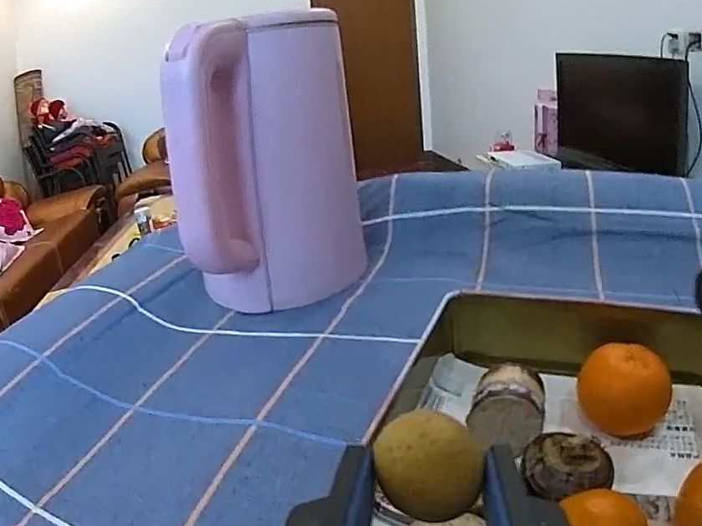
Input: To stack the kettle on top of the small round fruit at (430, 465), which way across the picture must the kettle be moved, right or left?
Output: right
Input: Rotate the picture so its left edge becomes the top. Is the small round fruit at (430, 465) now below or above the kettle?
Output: below
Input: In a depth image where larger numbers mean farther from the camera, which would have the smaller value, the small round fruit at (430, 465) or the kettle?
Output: the small round fruit
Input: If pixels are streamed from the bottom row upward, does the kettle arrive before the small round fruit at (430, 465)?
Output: no
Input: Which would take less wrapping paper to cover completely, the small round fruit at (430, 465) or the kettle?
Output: the small round fruit
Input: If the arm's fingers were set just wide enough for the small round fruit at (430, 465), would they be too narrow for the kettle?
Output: yes
